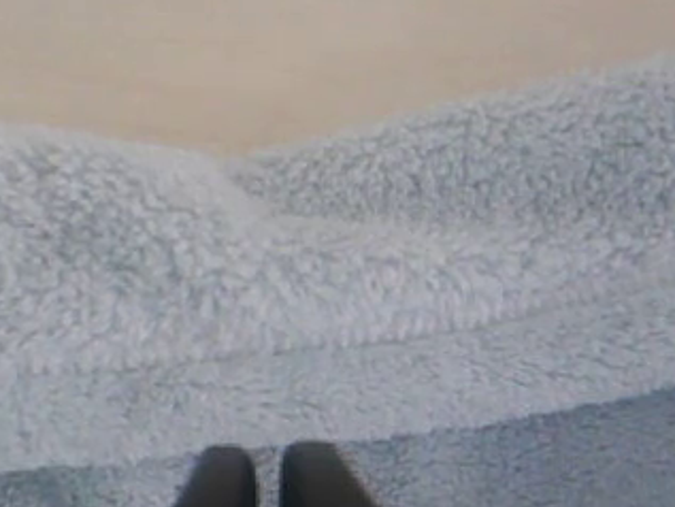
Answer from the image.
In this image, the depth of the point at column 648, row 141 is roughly 190 millimeters.
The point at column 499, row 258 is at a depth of 186 millimeters.
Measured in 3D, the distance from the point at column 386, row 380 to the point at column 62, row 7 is 89 millimeters.
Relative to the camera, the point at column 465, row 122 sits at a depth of 190 millimeters.
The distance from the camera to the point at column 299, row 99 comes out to 188 millimeters.
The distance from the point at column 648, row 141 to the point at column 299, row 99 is 62 millimeters.
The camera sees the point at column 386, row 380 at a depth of 183 millimeters.
